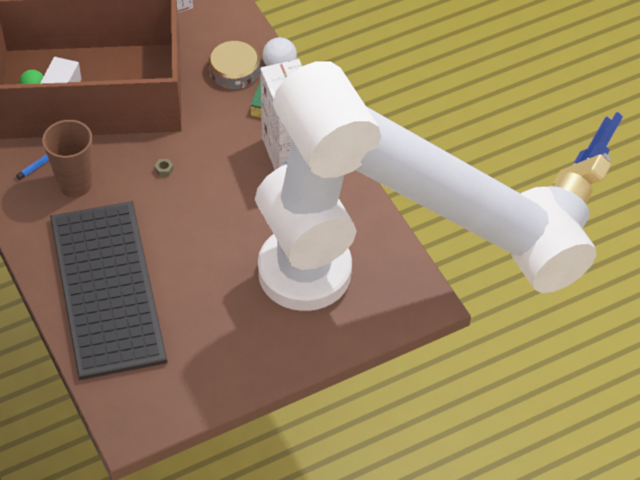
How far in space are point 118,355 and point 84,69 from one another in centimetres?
58.4

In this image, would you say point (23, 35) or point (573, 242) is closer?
point (573, 242)

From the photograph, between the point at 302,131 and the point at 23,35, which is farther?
the point at 23,35

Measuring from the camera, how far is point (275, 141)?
2.483 meters

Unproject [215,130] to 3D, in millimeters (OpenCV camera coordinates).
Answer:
(-170, -178, 2598)

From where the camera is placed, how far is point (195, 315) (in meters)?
2.381

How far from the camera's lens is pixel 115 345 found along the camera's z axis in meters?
2.327

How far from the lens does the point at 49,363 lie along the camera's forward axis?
3.242 m

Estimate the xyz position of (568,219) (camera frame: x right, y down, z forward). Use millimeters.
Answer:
(365, -30, 2342)

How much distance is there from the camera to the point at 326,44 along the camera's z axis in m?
3.784

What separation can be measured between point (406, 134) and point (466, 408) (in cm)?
111.7

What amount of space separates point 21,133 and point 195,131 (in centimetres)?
28.0

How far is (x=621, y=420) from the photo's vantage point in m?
3.179

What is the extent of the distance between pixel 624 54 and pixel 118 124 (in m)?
1.615

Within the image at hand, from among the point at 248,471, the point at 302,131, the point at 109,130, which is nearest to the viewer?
the point at 302,131

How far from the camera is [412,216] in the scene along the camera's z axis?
3.479 metres

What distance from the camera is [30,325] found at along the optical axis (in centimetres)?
329.7
